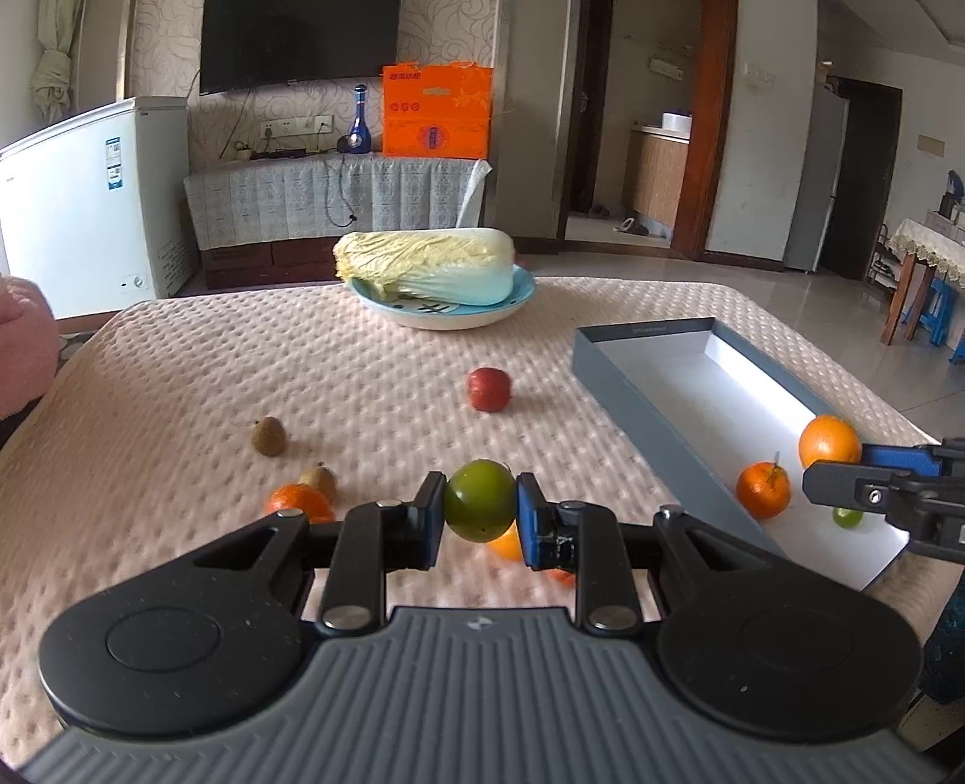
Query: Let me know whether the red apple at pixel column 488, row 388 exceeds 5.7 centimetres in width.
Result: no
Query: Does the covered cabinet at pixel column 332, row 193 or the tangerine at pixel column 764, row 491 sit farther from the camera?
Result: covered cabinet
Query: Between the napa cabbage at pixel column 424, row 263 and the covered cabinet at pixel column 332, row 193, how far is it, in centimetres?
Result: 136.2
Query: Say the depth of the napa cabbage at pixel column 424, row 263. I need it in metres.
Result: 0.450
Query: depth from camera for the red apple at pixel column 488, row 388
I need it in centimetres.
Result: 33.0
